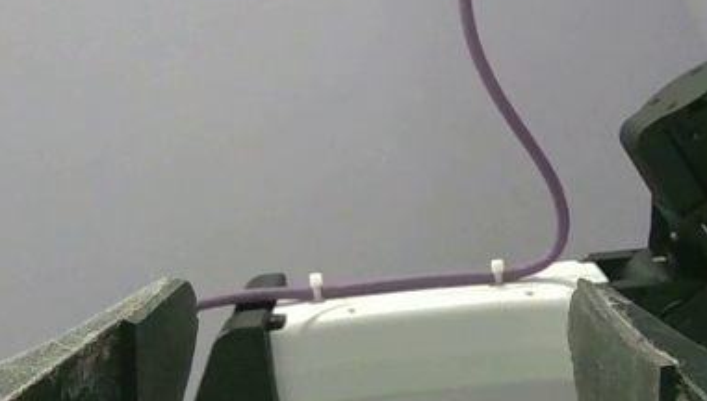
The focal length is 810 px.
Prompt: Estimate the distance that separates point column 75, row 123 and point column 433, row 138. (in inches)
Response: 13.7 in

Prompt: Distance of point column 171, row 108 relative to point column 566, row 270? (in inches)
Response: 18.1 in

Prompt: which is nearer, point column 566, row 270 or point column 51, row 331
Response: point column 566, row 270

